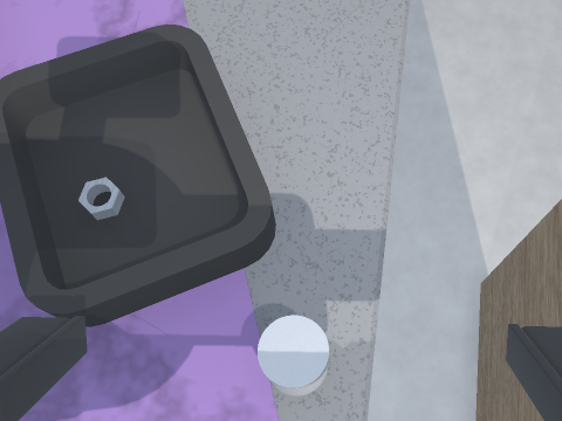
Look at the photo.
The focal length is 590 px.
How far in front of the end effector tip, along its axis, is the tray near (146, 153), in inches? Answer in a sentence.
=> The forward distance from the fingertips along the gripper's axis to the tray near (146, 153) is 3.6 inches.
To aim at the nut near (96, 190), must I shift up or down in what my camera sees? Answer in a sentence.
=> For the jaws to point directly at the nut near (96, 190), the camera frame direction is up.
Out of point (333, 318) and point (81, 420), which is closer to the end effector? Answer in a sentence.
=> Of point (81, 420) and point (333, 318), the fingertips are closer to point (333, 318).
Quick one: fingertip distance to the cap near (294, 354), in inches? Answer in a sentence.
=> The distance from the fingertips to the cap near (294, 354) is 1.3 inches.
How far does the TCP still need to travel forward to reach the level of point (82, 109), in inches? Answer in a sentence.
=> The axial distance from the jaws to point (82, 109) is 4.0 inches.
